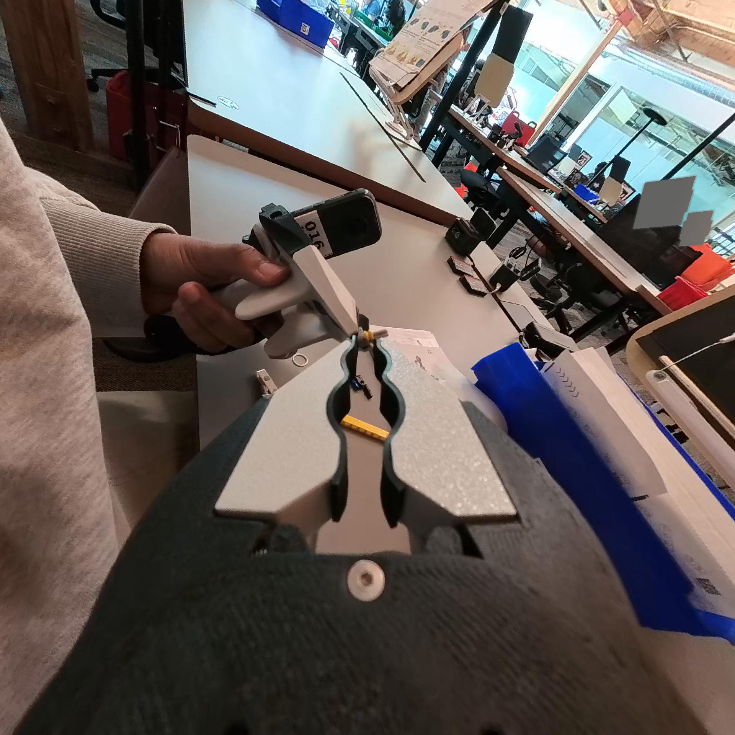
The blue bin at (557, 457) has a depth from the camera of 323 millimetres.
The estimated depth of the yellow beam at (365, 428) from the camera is 303 millimetres.
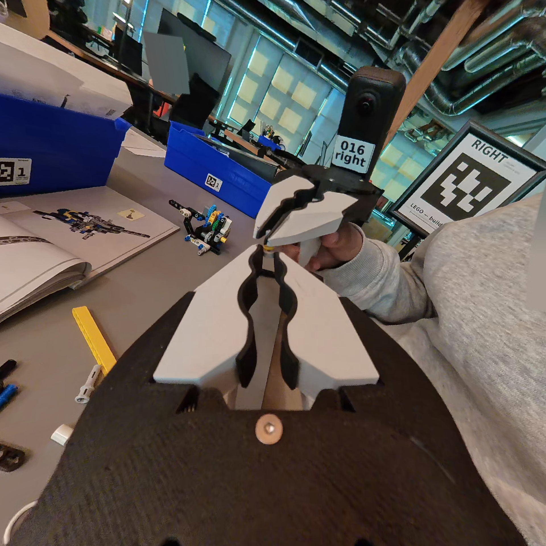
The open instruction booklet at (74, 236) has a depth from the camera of 242 millimetres.
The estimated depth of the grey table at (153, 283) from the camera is 254 millimetres.
